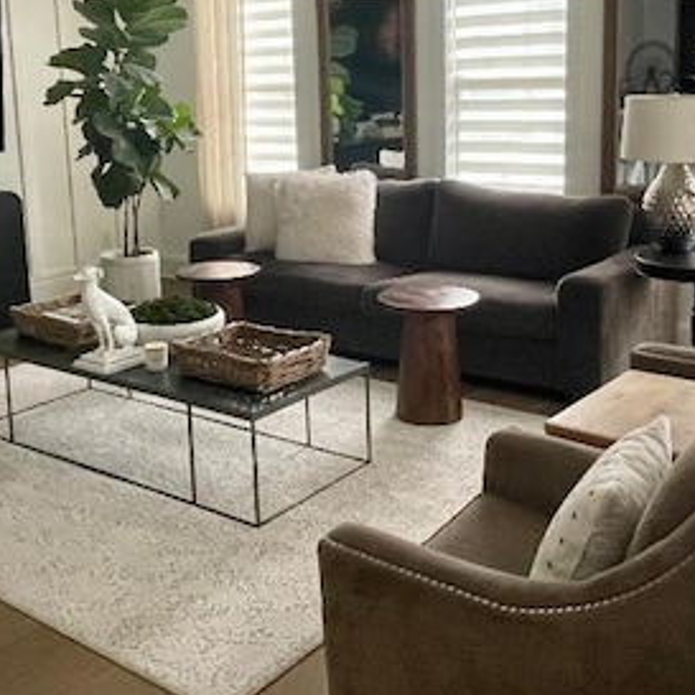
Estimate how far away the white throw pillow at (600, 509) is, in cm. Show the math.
Endpoints: (660, 417), (573, 581)
Actual span ≈ 29.9 cm
Span in the image = √((660 - 573)² + (581 - 417)²) = 186 px
Focal length ≈ 970 px
Distance from the camera = focal length × actual span / span in the image = 970 × 29.9 / 186 = 155.9 cm
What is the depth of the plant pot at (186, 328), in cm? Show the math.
Endpoints: (138, 337), (226, 319)
Actual span ≈ 33.5 cm
Span in the image = √((226 - 138)² + (337 - 319)²) = 90 px
Distance from the camera = focal length × actual span / span in the image = 970 × 33.5 / 90 = 361.1 cm
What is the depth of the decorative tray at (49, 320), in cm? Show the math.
Endpoints: (12, 324), (92, 324)
Actual span ≈ 31.1 cm
Span in the image = 92 - 12 = 80 px
Distance from the camera = focal length × actual span / span in the image = 970 × 31.1 / 80 = 377.1 cm
